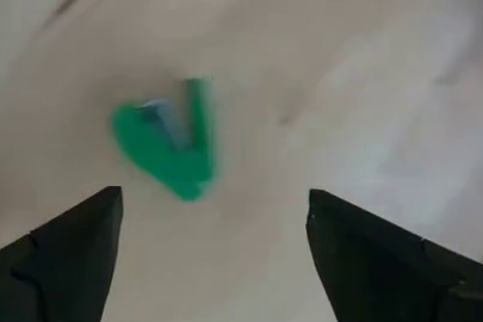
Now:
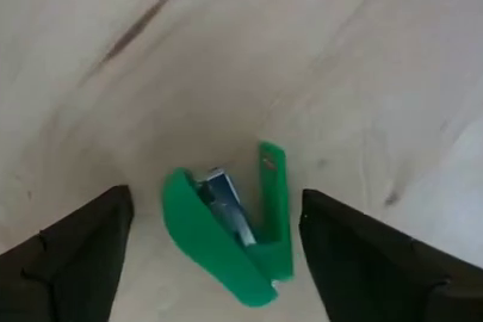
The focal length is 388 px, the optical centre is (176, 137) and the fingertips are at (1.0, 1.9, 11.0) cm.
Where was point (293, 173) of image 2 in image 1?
[209, 99]
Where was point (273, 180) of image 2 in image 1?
[197, 105]
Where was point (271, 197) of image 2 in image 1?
[197, 119]
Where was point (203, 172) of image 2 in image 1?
[142, 99]
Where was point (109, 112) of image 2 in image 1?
[61, 58]
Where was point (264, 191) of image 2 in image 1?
[188, 112]
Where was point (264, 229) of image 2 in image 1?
[191, 140]
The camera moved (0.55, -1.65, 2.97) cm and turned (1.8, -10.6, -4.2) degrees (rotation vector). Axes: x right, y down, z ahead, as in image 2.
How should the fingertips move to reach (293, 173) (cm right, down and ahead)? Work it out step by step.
In image 1: (209, 99)
Lens distortion: small
Without the rotation = (209, 99) rotated by (-1.8, 10.6, 4.2) degrees = (285, 115)
Parallax in y = 115 − 173 = -58 px
Pixels from centre = 115 − 137 = -22 px
Depth = (focal length × move down − pixels from centre × move ahead) / parallax = (388 × (-1.65) − (-22) × 2.97) / (-58) = (-640.2 − (-65.34)) / (-58) = -574.86 / (-58) = 9.9 cm
Right of the camera = (x − centre x) × depth / focal length = (293 − 176) × 9.9 / 388 = 3.0 cm
Down from the camera = (y − centre y) × depth / focal length = (173 − 137) × 9.9 / 388 = 0.9 cm
From the fingertips = (right, down, depth) − fingertips = (3.0, 0.9, 9.9) − (1.0, 1.9, 11.0) = (2.0, -1.0, -1.1) cm
Would closing now pinch that exact spot? maybe
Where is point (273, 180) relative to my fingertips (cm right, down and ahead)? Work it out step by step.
In image 1: (197, 105)
Lens distortion: small
Without the rotation = (197, 105) rotated by (-1.8, 10.6, 4.2) degrees = (272, 121)
Parallax in y = 121 − 180 = -59 px
Pixels from centre = 121 − 137 = -16 px
Depth = (focal length × move down − pixels from centre × move ahead) / parallax = (388 × (-1.65) − (-16) × 2.97) / (-59) = (-640.2 − (-47.52)) / (-59) = -592.68 / (-59) = 10.0 cm
Right of the camera = (x − centre x) × depth / focal length = (273 − 176) × 10.0 / 388 = 2.5 cm
Down from the camera = (y − centre y) × depth / focal length = (180 − 137) × 10.0 / 388 = 1.1 cm
From the fingertips = (right, down, depth) − fingertips = (2.5, 1.1, 10.0) − (1.0, 1.9, 11.0) = (1.5, -0.8, -1.0) cm
Would closing now pinch that exact spot? maybe
